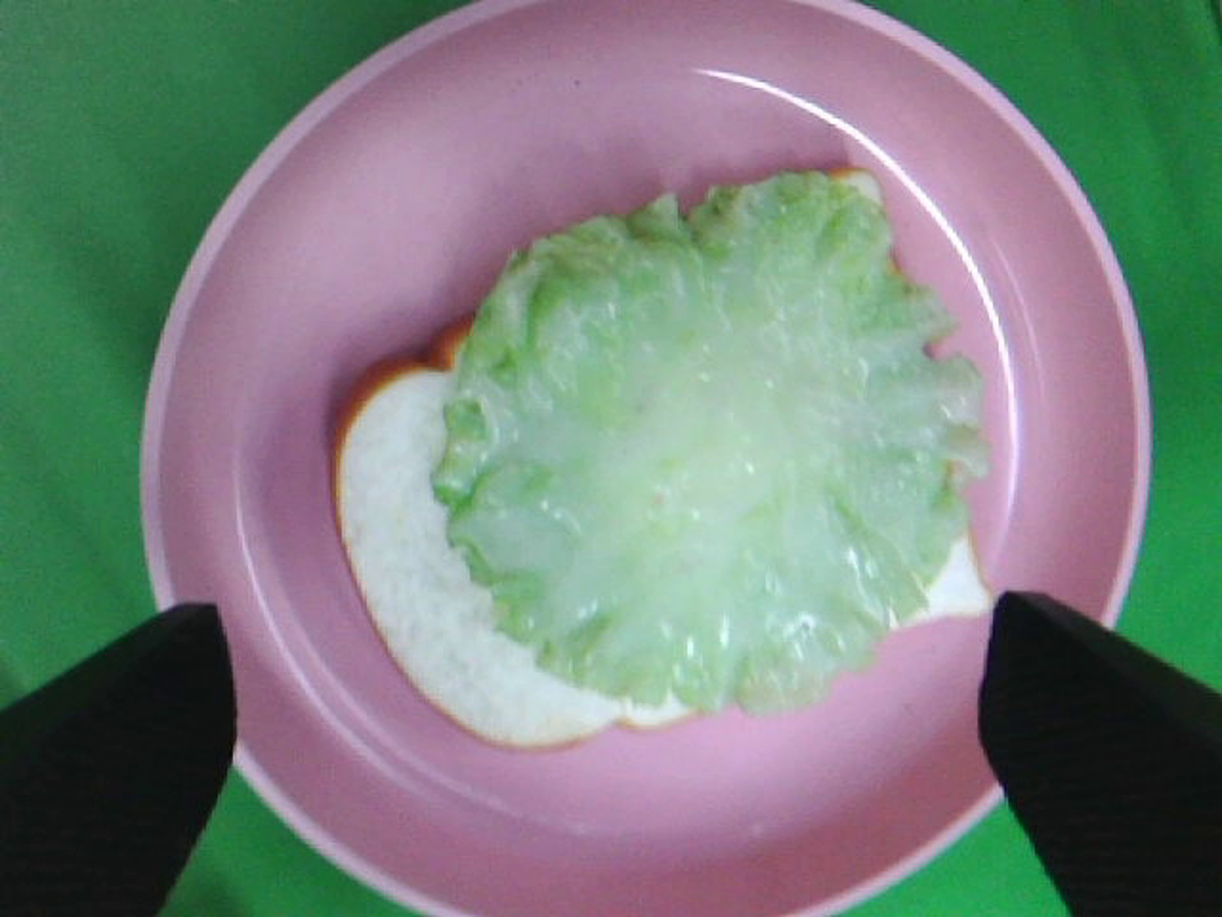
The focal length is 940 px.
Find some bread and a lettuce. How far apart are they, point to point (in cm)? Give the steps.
Bread: at (421, 581), depth ~ 19.4 cm
Lettuce: at (707, 440), depth ~ 19.5 cm
Offset across the image ~ 6.6 cm
Depth offset = 19.5 - 19.4 = 0.1 cm
Straight-line distance = sqrt(offset across the image**2 + depth offset**2) = sqrt(6.6**2 + 0.1**2) = 6.6 cm
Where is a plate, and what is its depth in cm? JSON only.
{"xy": [287, 287], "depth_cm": 18.9}
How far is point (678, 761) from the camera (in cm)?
22.7
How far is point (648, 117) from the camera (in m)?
0.20
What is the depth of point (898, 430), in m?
0.20
